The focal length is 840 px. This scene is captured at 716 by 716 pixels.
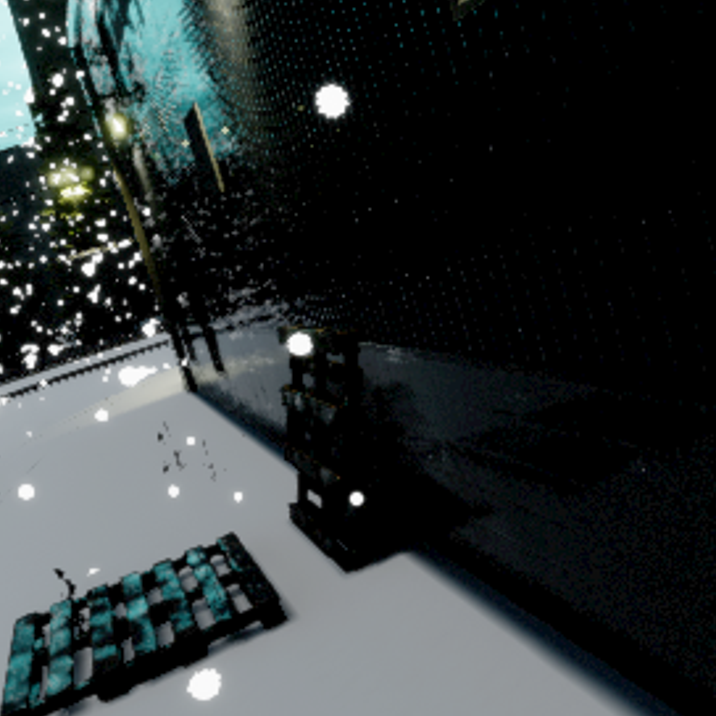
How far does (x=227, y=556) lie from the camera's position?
24.6 ft

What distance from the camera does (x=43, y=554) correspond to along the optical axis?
1020 centimetres

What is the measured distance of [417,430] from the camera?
244 inches

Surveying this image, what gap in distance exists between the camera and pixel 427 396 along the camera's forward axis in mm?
5763

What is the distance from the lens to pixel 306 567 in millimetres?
7251

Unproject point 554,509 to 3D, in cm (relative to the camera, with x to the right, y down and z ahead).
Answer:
(109, 84, 448)

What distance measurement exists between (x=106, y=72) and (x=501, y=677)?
1443 cm

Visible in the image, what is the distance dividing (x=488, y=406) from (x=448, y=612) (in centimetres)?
164

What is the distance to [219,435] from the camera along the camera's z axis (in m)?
14.0

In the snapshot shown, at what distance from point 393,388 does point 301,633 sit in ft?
6.22

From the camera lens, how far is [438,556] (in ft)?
21.6

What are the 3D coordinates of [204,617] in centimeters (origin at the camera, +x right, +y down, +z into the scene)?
(-119, 210, 689)

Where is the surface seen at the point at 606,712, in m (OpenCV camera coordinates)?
(1.27, 1.79, 4.08)

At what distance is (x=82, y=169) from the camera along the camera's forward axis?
51.5 meters

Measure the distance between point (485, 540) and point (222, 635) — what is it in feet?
6.79

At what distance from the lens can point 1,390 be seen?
119ft
